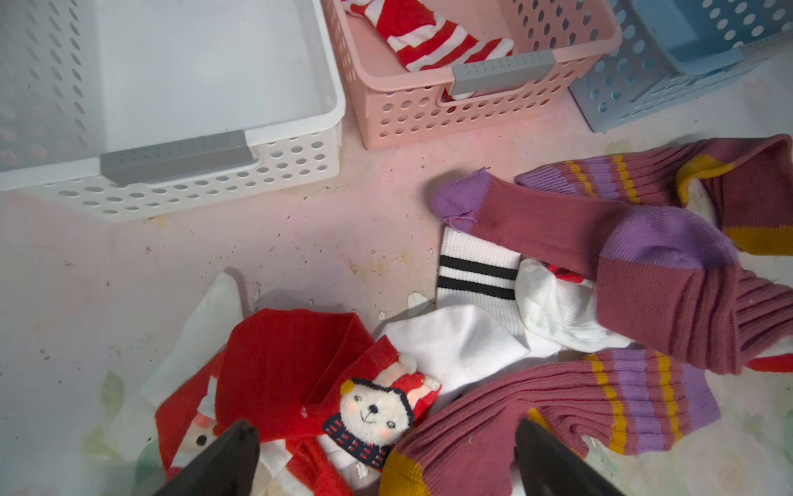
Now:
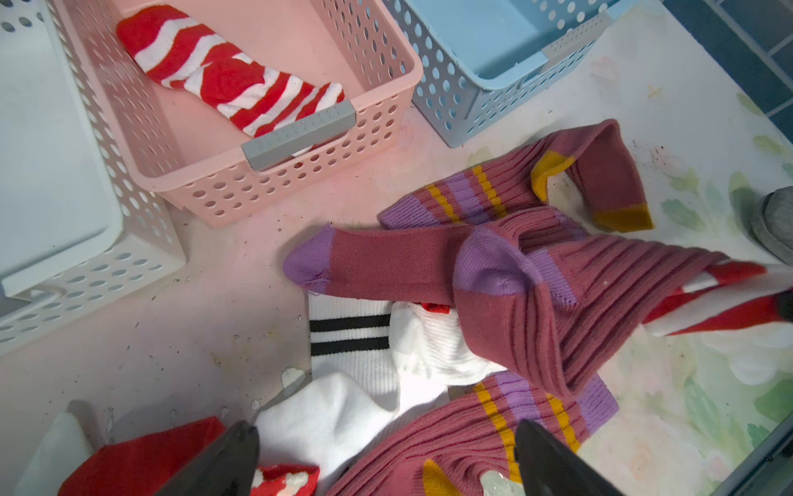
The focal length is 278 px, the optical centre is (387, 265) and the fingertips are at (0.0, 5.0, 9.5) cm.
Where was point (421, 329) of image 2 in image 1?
[554, 287]
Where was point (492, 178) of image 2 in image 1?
[631, 170]
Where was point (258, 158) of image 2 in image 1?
[462, 83]
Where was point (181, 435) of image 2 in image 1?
[327, 320]
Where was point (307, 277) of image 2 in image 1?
[456, 212]
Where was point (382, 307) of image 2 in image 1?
[509, 261]
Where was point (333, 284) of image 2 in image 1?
[478, 225]
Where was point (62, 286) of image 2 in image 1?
[265, 157]
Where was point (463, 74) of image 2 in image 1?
[657, 53]
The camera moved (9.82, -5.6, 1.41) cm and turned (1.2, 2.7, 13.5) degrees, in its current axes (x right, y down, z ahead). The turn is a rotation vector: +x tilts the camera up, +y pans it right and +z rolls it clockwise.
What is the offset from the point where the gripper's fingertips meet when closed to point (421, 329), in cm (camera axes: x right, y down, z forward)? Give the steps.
Match in image 1: (554, 287)
Lens distortion: small
With the camera's turn undone = (554, 287) rotated by (-1.2, -2.7, -13.5) degrees = (538, 255)
Shift in x = 538 - 421 = 117 px
Pixels from centre = 538 - 387 = 151 px
Depth = (focal length * move right - pixels from centre * move ahead) / shift = (278 * 9.82 - 151 * 1.41) / 117 = (2729.96 - 212.91) / 117 = 2517.05 / 117 = 21.5 cm
Right of the camera ~ 2.6 cm
Down from the camera ~ 4.6 cm
Offset = (right, down, depth) - fingertips = (2.6, 4.6, 21.5) - (0.0, 5.0, 9.5) = (2.6, -0.4, 12.0) cm
If I closed now, would that point be between the fingertips? no
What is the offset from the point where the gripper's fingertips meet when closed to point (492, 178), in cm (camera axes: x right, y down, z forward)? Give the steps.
Match in image 1: (631, 170)
Lens distortion: small
With the camera's turn undone = (631, 170) rotated by (-1.2, -2.7, -13.5) degrees = (580, 129)
Shift in x = 580 - 492 = 88 px
Pixels from centre = 580 - 387 = 193 px
Depth = (focal length * move right - pixels from centre * move ahead) / shift = (278 * 9.82 - 193 * 1.41) / 88 = (2729.96 - 272.13) / 88 = 2457.83 / 88 = 27.9 cm
Right of the camera ~ 10.7 cm
Down from the camera ~ -8.2 cm
Offset = (right, down, depth) - fingertips = (10.7, -8.2, 27.9) - (0.0, 5.0, 9.5) = (10.7, -13.2, 18.4) cm
If I closed now, would that point be between the fingertips? no
